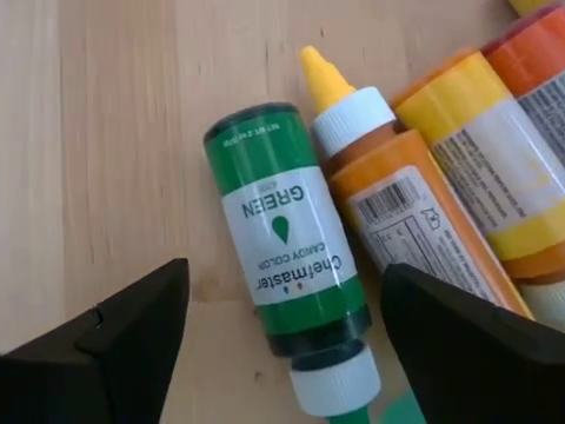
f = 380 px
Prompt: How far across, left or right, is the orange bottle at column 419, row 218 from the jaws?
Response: Right 3.5 cm.

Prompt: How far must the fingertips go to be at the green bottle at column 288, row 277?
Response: 0.6 cm.

